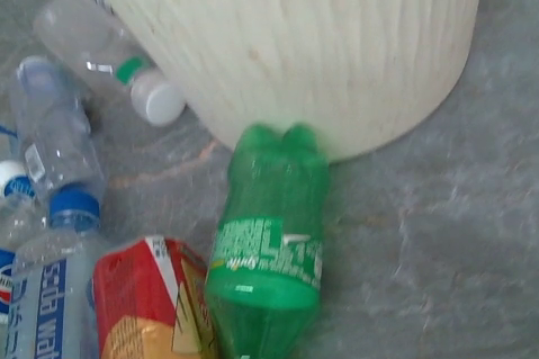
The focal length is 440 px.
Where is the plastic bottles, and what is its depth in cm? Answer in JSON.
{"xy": [268, 259], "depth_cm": 21.3}
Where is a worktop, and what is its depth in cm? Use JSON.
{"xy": [495, 236], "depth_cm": 24.5}
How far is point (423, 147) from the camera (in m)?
0.286
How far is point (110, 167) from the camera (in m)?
0.364
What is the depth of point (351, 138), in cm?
27.9
